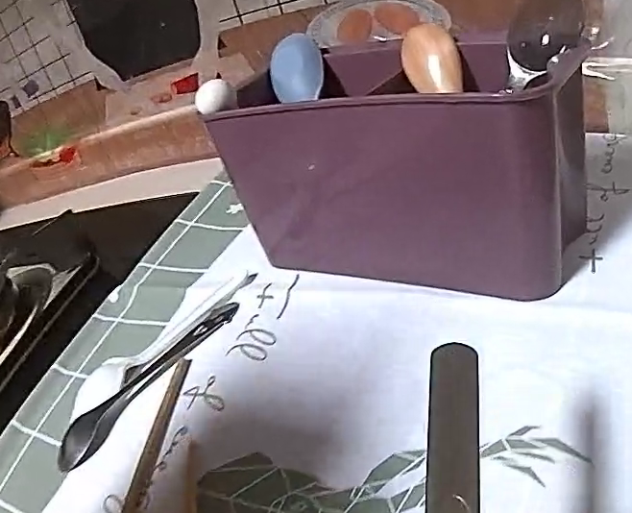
<question>How far does the silver spoon at (546, 24) sit from the blue spoon at (296, 67) (cm)? A rough figure will do.</question>
<answer>14</answer>
<question>The purple utensil caddy at (416, 187) or the blue spoon at (296, 67), farther from camera?</question>
<answer>blue spoon</answer>
<question>Compute the depth of the silver spoon at (546, 24) in camera coordinates. Report lengths in cm. A rough figure will do.</question>
<answer>25</answer>
